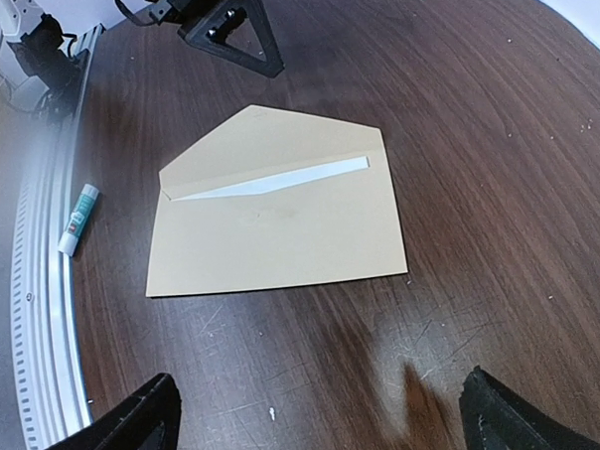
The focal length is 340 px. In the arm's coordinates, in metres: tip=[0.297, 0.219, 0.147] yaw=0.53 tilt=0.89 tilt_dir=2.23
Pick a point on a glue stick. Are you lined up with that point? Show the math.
Glue stick: at (88, 195)
Going straight down, the gripper lands at: (353, 384)
Gap right in the picture: about -0.279 m
Gap up in the picture: about 0.177 m
Picture right, in the arm's axes = (cos(yaw), sin(yaw)) = (cos(0.53), sin(0.53)) = (0.863, 0.506)
Picture up, in the arm's axes = (-sin(yaw), cos(yaw)) = (-0.506, 0.863)
Move = gap right * picture right + gap up * picture up = -0.279 * (0.863, 0.506) + 0.177 * (-0.506, 0.863) = (-0.330, 0.012) m
New position = tip + move = (0.297, 0.219) + (-0.330, 0.012) = (-0.033, 0.231) m
Distance to move = sqrt((-0.330)^2 + 0.012^2) = 0.330 m
Lined up (within 0.02 m)? 0.330 >= 0.02, so no
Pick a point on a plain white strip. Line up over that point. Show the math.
Plain white strip: at (269, 184)
Going straight down, the gripper lands at: (353, 384)
Gap right in the picture: about -0.062 m
Gap up in the picture: about 0.165 m
Picture right, in the arm's axes = (cos(yaw), sin(yaw)) = (cos(0.53), sin(0.53)) = (0.863, 0.506)
Picture up, in the arm's axes = (-sin(yaw), cos(yaw)) = (-0.506, 0.863)
Move = gap right * picture right + gap up * picture up = -0.062 * (0.863, 0.506) + 0.165 * (-0.506, 0.863) = (-0.137, 0.111) m
New position = tip + move = (0.297, 0.219) + (-0.137, 0.111) = (0.160, 0.330) m
Distance to move = sqrt((-0.137)^2 + 0.111^2) = 0.176 m
Lined up to begin with (within 0.02 m)? 0.176 >= 0.02, so no
